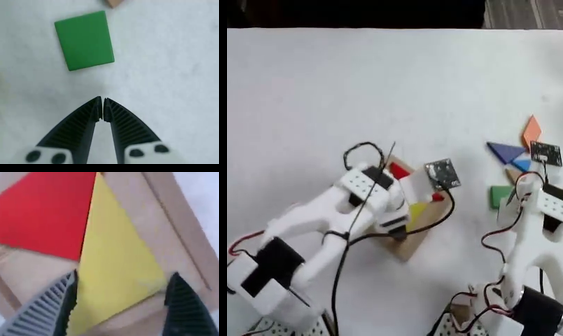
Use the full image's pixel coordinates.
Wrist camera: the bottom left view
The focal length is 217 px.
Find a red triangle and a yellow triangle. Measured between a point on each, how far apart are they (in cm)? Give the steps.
Red triangle: at (36, 216), depth: about 11.2 cm
Yellow triangle: at (116, 263), depth: about 11.6 cm
Offset across the image: about 4.9 cm
Depth offset = 11.6 - 11.2 = 0.4 cm
Straight-line distance = sqrt(offset across the image^2 + depth offset^2) = sqrt(4.9^2 + 0.4^2) = 4.9 cm
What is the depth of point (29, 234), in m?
0.115
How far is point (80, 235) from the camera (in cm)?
11.3
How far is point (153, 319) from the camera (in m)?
0.127
